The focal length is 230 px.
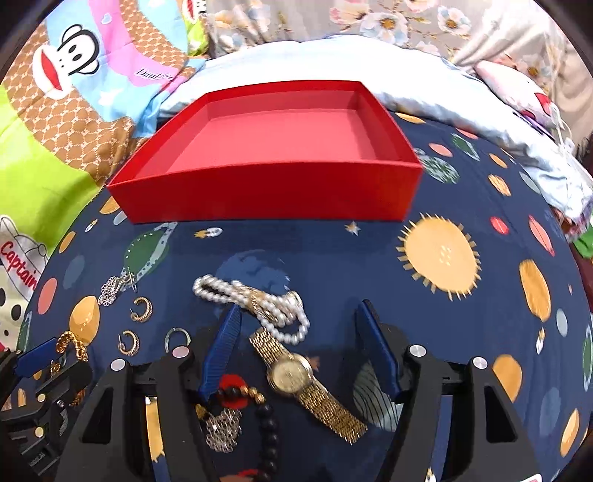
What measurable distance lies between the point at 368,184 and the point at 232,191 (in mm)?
87

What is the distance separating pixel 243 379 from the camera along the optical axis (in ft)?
0.340

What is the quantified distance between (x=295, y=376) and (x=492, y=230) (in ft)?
0.642

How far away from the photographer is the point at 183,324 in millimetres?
122

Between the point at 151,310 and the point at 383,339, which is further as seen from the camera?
the point at 151,310

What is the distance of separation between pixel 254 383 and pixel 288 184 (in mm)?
115

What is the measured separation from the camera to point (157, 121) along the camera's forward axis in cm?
33.3

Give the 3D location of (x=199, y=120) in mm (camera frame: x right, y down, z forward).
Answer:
(-143, -188, 273)

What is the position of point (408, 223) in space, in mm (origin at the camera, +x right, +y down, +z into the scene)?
(82, -19, 155)

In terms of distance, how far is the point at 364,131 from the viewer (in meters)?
0.244

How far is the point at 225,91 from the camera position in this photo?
27.3cm

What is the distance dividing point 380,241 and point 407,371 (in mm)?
98

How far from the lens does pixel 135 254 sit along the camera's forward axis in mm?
155

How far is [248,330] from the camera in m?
0.120

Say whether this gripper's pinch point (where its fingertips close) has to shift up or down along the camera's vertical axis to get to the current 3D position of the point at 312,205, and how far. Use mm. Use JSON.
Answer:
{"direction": "up", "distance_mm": 65}

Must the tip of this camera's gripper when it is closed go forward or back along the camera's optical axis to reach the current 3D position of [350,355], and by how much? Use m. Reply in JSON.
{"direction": "back", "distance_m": 0.021}

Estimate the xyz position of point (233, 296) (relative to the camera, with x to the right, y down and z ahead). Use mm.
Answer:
(-37, 27, 128)

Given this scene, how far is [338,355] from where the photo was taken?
0.109 metres

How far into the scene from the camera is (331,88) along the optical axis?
0.874 feet

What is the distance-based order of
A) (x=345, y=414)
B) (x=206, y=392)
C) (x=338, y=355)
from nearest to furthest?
(x=206, y=392) → (x=345, y=414) → (x=338, y=355)

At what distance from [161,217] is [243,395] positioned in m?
0.149

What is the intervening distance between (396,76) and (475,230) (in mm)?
412

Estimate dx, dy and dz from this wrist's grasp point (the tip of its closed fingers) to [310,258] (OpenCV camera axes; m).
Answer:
(0.007, -0.031, 0.014)

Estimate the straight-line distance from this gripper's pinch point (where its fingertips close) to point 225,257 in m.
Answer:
0.061

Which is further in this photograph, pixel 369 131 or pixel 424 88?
pixel 424 88

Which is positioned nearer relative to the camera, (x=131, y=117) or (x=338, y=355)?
(x=338, y=355)

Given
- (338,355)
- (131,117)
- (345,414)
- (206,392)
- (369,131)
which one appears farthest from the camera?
(131,117)
